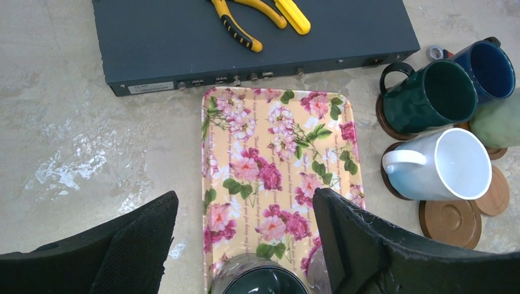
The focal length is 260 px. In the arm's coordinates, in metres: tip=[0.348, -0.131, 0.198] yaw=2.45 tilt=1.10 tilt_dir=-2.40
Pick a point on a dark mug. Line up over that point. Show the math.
Dark mug: pixel (441, 97)
Spot straight below the gripper: (218, 207)
Offset right in the image ≈ 0.313 m
Offset up in the image ≈ 0.159 m
Image right, in the arm's axes = (cos(yaw), sin(yaw)) = (cos(2.45), sin(2.45)) = (-0.770, 0.638)
Image up, in the arm's axes = (-sin(yaw), cos(yaw)) = (-0.638, -0.770)
Move = offset right × image right + offset up × image up = 0.313 × (-0.770, 0.638) + 0.159 × (-0.638, -0.770) = (-0.342, 0.077) m
Goal = tip + move = (0.348, -0.131) + (-0.342, 0.077) = (0.006, -0.054) m
Distance to move = √((-0.342)² + 0.077²) = 0.351 m
Already lined up (within 0.02 m)? 0.351 ≥ 0.02, so no
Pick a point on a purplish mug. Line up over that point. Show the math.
Purplish mug: pixel (428, 165)
Spot straight below the gripper: (218, 207)
Offset right in the image ≈ 0.233 m
Offset up in the image ≈ 0.046 m
Image right, in the arm's axes = (cos(yaw), sin(yaw)) = (cos(2.45), sin(2.45)) = (-0.770, 0.638)
Image up, in the arm's axes = (-sin(yaw), cos(yaw)) = (-0.638, -0.770)
Move = offset right × image right + offset up × image up = 0.233 × (-0.770, 0.638) + 0.046 × (-0.638, -0.770) = (-0.209, 0.113) m
Goal = tip + move = (0.348, -0.131) + (-0.209, 0.113) = (0.139, -0.018) m
Distance to move = √((-0.209)² + 0.113²) = 0.238 m
Already lined up (within 0.02 m)? 0.238 ≥ 0.02, so no
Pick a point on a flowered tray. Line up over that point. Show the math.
Flowered tray: pixel (280, 146)
Spot straight below the gripper: (218, 207)
Offset right in the image ≈ 0.079 m
Offset up in the image ≈ 0.081 m
Image right, in the arm's axes = (cos(yaw), sin(yaw)) = (cos(2.45), sin(2.45)) = (-0.770, 0.638)
Image up, in the arm's axes = (-sin(yaw), cos(yaw)) = (-0.638, -0.770)
Move = offset right × image right + offset up × image up = 0.079 × (-0.770, 0.638) + 0.081 × (-0.638, -0.770) = (-0.113, -0.012) m
Goal = tip + move = (0.348, -0.131) + (-0.113, -0.012) = (0.235, -0.143) m
Distance to move = √((-0.113)² + (-0.012)²) = 0.114 m
Already lined up (within 0.02 m)? 0.114 ≥ 0.02, so no
